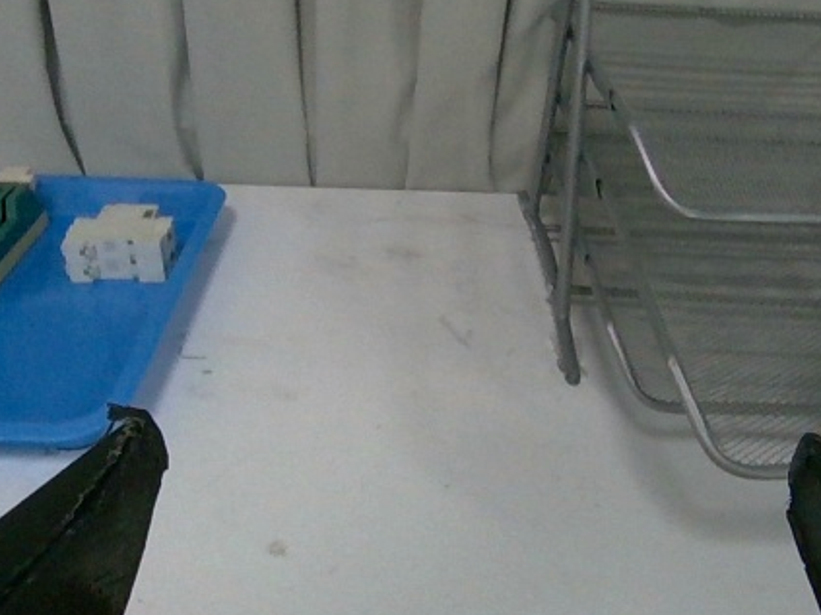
Should the operator aim the camera further right or left to push the rack at (705, 216) out of the frame sooner? Answer: left
Does the white blocky component appear somewhere other than left of the photo's centre? Answer: no
